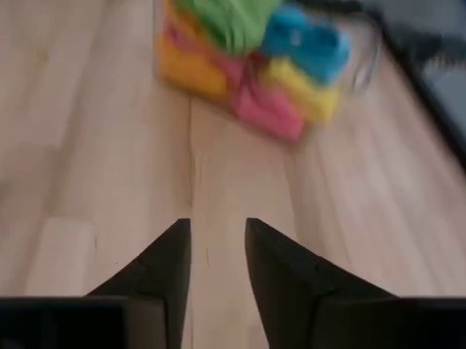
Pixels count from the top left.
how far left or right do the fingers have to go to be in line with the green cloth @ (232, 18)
right by 1.2 inches
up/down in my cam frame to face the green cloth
up
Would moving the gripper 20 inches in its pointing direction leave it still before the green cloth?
no
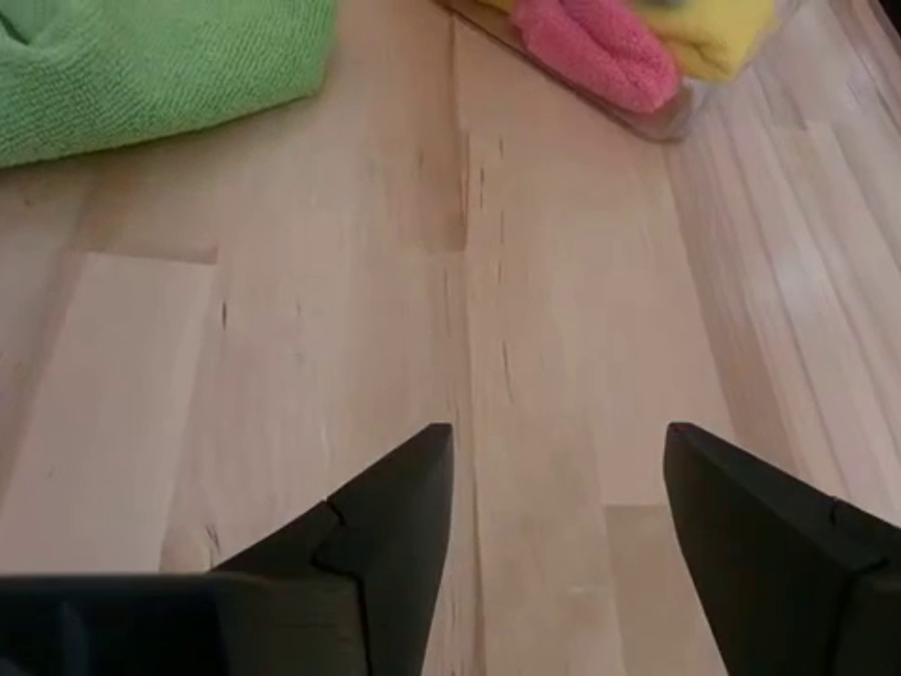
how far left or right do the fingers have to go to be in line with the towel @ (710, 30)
right by 3.5 inches
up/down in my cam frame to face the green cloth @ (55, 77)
up
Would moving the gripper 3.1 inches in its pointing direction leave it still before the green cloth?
yes
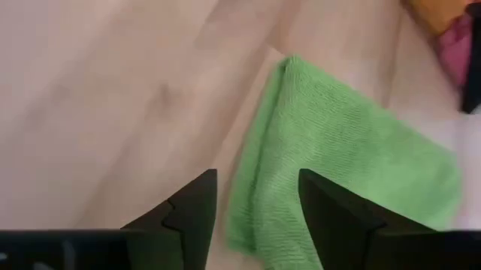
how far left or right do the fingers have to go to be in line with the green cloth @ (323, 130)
right by 2.3 inches
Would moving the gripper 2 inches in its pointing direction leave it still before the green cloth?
yes
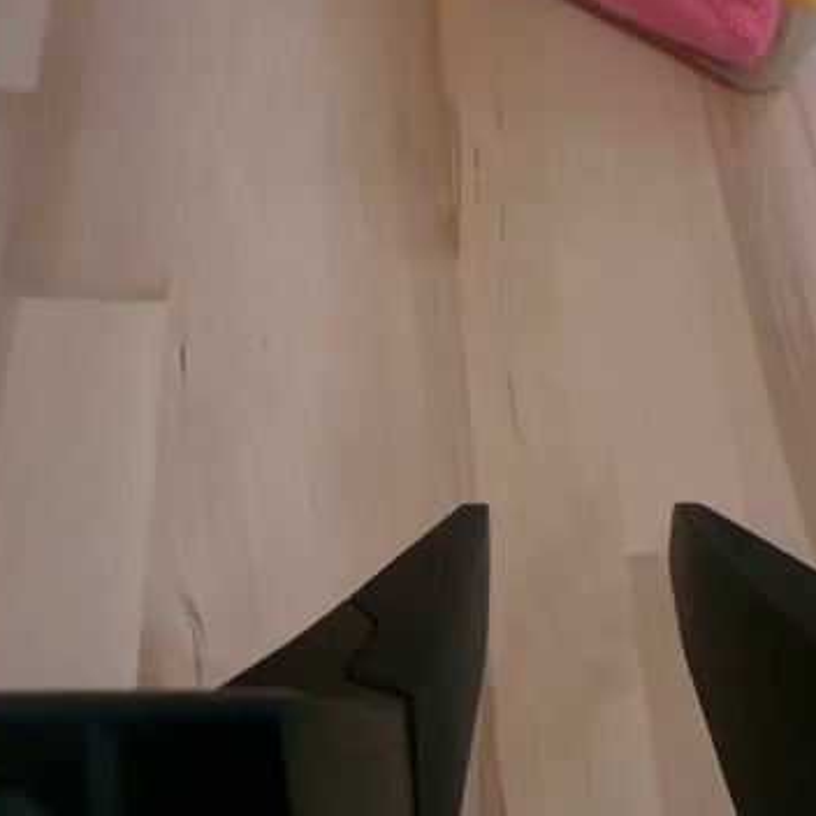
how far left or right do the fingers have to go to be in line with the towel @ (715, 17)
right by 2.7 inches
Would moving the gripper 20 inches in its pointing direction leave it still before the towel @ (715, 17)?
no
